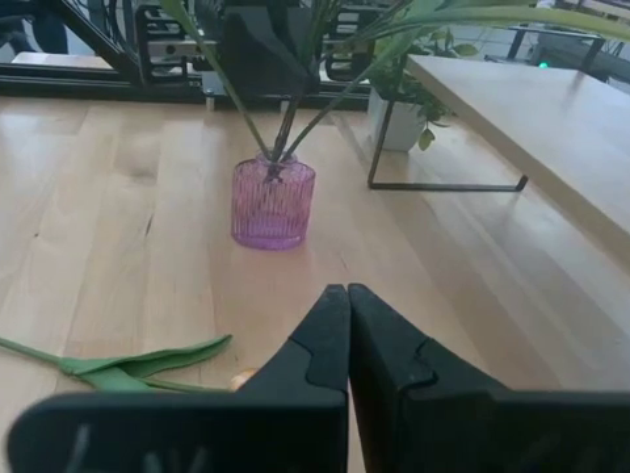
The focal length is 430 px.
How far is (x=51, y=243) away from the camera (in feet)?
1.102

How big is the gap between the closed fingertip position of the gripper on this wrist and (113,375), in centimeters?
19.6

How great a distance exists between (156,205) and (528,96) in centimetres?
33.4

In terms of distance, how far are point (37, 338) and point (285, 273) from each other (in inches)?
6.98

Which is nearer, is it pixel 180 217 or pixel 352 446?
pixel 352 446

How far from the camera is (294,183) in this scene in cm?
31.9

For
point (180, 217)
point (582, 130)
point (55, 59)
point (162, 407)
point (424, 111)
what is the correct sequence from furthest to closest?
point (55, 59) → point (424, 111) → point (180, 217) → point (582, 130) → point (162, 407)

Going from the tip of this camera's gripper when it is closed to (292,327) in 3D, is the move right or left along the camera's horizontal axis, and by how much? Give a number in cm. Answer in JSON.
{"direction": "left", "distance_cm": 2.5}

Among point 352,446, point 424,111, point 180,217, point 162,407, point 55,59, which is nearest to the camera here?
point 162,407

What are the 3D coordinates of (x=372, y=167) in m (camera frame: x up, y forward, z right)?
(0.076, 0.472, 0.063)

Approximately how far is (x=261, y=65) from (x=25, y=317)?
230mm

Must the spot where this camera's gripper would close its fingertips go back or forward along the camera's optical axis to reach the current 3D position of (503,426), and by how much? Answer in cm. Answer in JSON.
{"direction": "back", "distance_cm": 7.2}

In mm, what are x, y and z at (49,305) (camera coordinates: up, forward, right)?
(-47, 288, -183)

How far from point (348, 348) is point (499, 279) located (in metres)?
0.350

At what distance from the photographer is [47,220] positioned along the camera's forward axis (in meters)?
0.358

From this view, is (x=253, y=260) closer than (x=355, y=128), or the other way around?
(x=253, y=260)

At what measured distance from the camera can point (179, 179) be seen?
1.432 feet

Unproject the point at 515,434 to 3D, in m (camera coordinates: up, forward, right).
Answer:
(-0.017, 0.036, 0.017)

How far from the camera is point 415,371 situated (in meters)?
0.064

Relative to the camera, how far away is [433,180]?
51.4cm

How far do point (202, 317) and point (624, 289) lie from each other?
15.02 inches

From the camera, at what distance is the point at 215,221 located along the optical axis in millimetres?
392

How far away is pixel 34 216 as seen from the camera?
1.176ft

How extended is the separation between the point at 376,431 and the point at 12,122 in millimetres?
564

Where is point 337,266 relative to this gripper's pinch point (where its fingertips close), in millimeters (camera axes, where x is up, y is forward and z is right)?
(-7, 258, 11)

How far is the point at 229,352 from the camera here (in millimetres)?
281

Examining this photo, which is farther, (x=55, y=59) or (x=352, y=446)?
(x=55, y=59)
